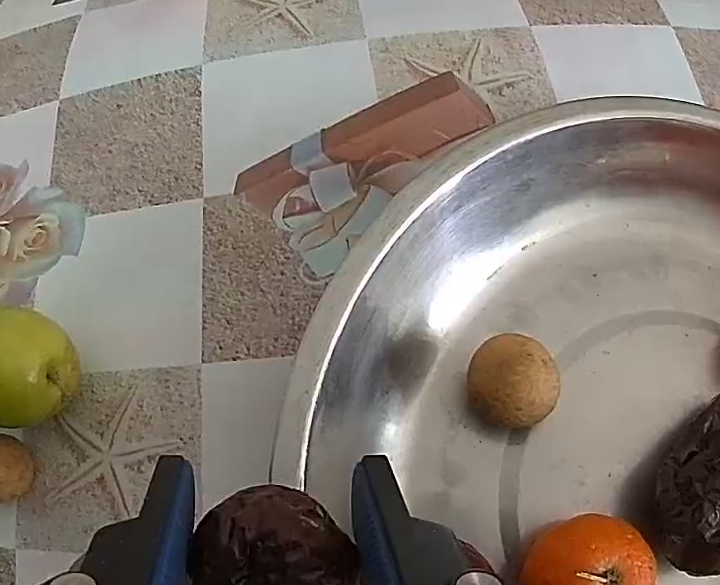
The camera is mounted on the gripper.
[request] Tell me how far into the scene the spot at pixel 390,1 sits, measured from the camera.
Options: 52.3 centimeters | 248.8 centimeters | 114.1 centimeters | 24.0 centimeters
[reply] 24.0 centimeters
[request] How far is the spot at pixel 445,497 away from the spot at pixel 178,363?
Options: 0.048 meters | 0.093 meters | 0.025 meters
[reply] 0.093 meters
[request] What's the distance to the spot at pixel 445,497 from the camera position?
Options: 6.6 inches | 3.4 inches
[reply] 6.6 inches
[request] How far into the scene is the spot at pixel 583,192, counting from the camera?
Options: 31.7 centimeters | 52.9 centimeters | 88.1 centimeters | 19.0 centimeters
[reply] 19.0 centimeters
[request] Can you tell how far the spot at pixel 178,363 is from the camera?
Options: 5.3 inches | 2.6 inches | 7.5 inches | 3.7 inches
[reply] 7.5 inches
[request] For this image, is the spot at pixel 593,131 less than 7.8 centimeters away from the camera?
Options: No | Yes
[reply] No
